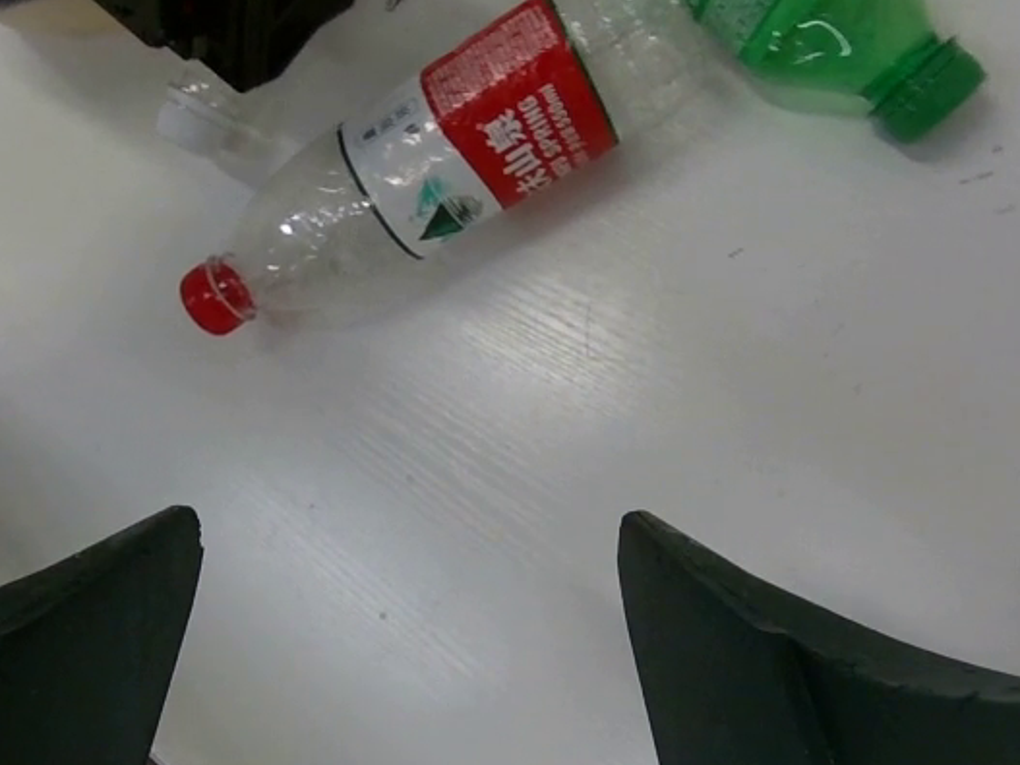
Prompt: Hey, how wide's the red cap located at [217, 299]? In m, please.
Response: 0.026

